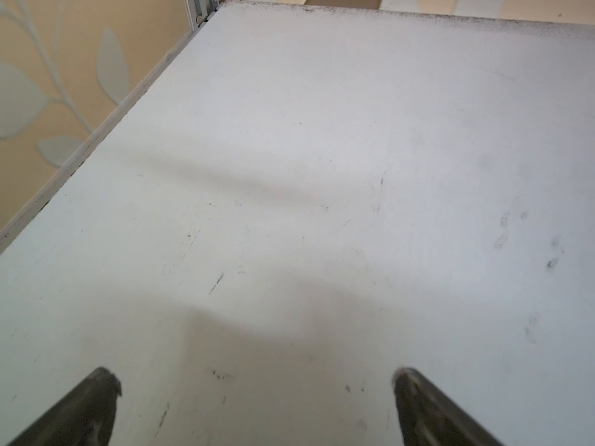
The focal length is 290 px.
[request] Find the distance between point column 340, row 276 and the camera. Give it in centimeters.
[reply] It's about 16.6 centimeters away.
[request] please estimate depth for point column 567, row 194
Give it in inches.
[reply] Its depth is about 8.0 inches.
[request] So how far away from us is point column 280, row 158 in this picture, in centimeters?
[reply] It's 21.3 centimeters away.
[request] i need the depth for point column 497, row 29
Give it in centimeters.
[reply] Depth: 32.2 centimeters.
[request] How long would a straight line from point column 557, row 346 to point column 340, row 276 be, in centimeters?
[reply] My estimate is 10.1 centimeters.
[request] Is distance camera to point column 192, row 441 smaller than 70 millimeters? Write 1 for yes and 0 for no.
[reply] 0
